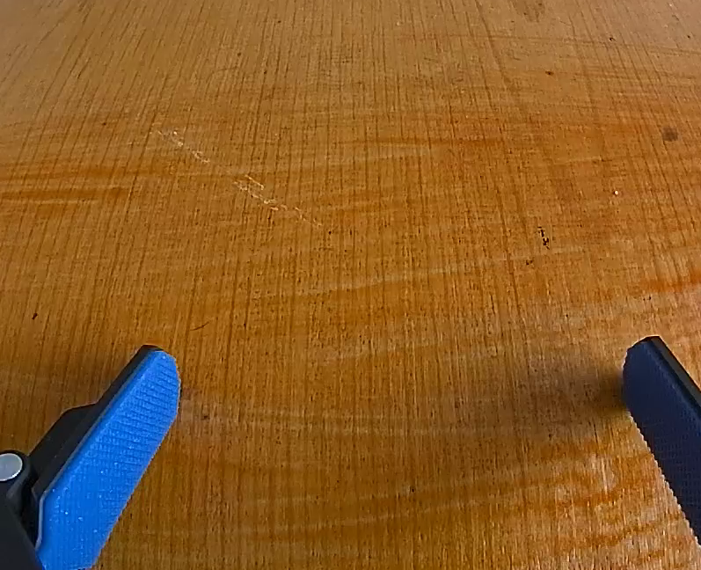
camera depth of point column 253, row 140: 148 mm
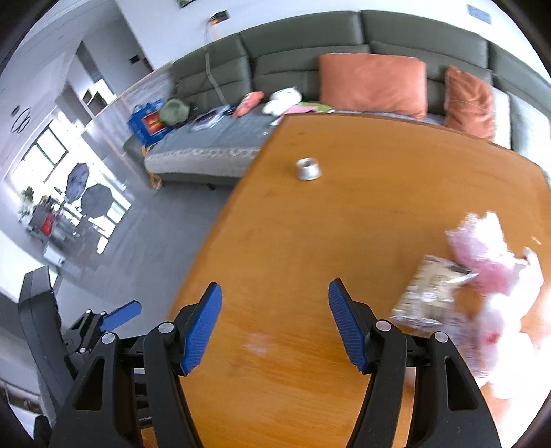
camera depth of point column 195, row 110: 1372 mm
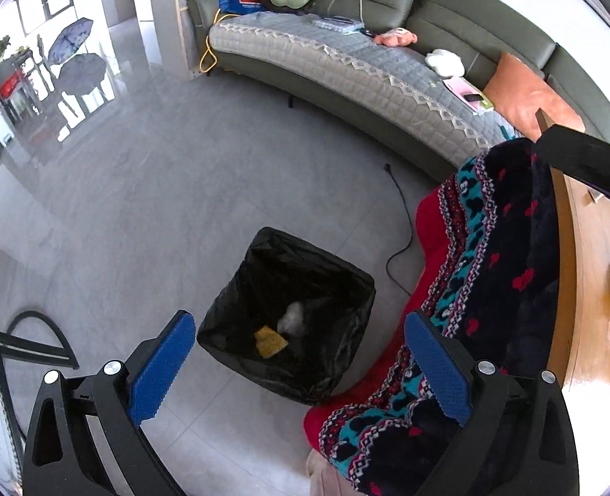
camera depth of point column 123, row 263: 762 mm
